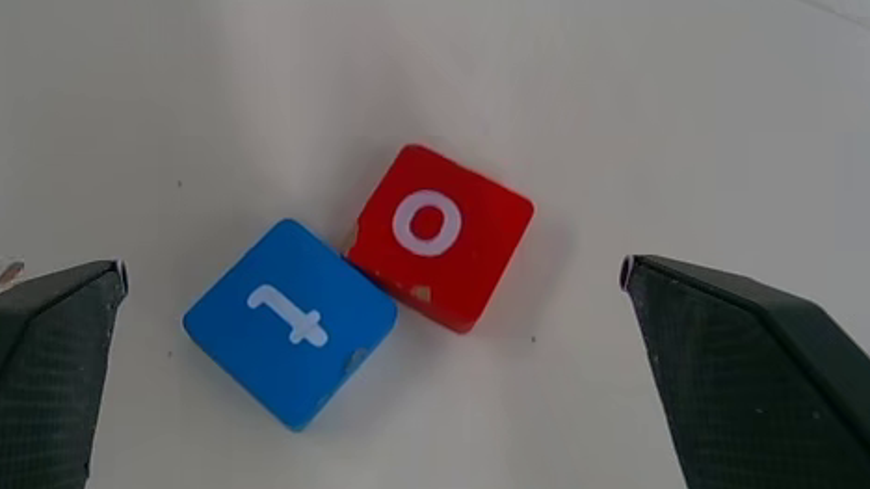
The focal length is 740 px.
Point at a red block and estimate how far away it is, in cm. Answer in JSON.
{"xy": [439, 229], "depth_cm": 15.9}
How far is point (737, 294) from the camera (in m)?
0.080
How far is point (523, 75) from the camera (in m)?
0.190
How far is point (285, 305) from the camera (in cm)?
15.1
